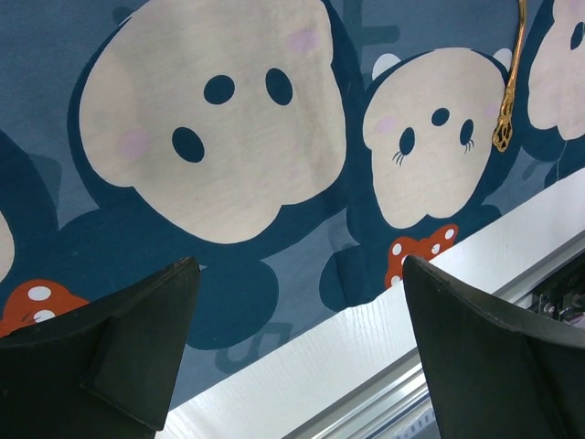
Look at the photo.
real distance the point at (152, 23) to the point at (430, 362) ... 7.0 in.
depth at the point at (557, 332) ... 2.8 in.
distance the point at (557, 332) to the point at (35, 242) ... 8.2 in.
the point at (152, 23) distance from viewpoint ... 6.2 in.
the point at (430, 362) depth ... 4.6 in.
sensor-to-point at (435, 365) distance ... 4.4 in.
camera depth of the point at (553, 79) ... 11.4 in.
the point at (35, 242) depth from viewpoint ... 6.8 in.
